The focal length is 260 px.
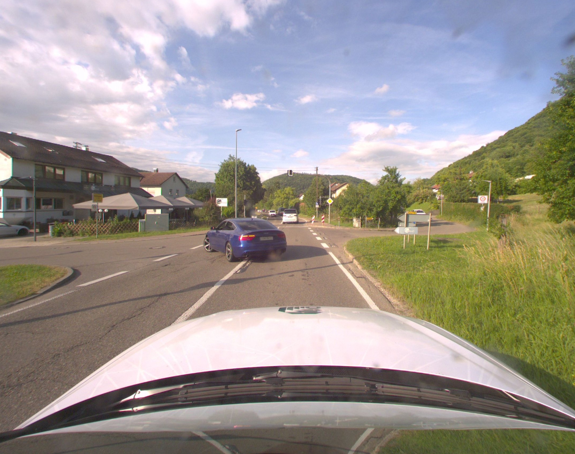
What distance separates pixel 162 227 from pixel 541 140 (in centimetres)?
2523

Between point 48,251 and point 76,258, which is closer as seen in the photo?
point 76,258

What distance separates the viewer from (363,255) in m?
8.14

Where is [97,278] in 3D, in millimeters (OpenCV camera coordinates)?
(-4832, 1282, 6896)

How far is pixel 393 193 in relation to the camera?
85.2 feet

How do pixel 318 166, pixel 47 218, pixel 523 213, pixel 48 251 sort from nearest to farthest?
1. pixel 48 251
2. pixel 523 213
3. pixel 47 218
4. pixel 318 166

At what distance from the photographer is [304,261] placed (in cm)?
810

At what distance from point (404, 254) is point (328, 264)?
349cm

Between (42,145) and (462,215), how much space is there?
177 ft

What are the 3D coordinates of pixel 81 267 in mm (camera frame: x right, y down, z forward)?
(-6793, 1283, 8901)

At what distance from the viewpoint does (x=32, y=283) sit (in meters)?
6.44

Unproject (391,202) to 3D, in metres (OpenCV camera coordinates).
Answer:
(10.59, -2.45, 25.60)

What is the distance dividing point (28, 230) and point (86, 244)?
40.8ft

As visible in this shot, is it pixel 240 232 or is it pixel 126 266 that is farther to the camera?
pixel 126 266

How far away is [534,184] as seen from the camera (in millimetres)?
9936

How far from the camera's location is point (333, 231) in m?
20.9

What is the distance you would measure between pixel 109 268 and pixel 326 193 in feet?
157

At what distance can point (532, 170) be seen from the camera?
11.6 meters

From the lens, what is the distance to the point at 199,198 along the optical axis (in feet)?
157

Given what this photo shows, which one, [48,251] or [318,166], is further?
[318,166]

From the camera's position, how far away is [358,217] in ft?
88.2

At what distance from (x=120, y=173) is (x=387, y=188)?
3509 centimetres

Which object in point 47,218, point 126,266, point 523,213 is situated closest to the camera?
point 126,266
